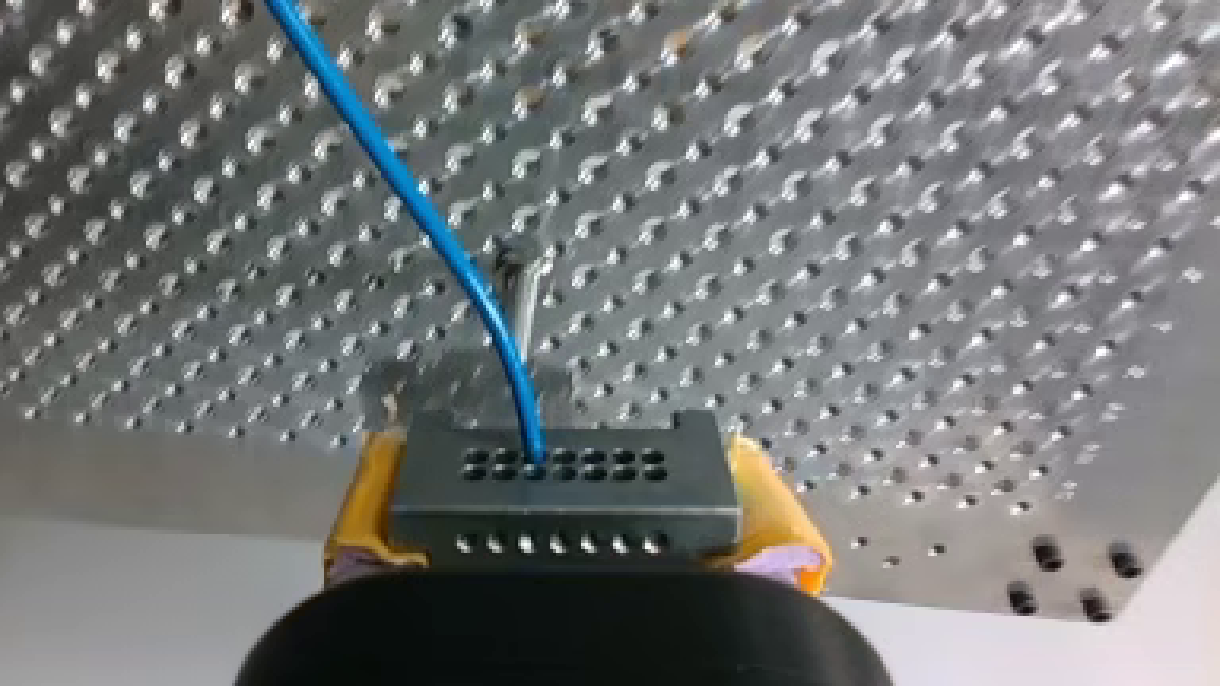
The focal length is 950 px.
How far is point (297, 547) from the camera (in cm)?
42.7
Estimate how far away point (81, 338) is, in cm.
35.1
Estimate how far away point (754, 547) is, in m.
0.111
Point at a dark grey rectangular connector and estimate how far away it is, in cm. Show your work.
Location: (627, 500)
Opposite edges: (395, 489), (735, 489)
Size in pixels = 735 - 395 = 340 px
Real size ≈ 4.0 cm
Depth = focal length · real size / size in pixels = 950 · 4.0 / 340 = 11.2 cm
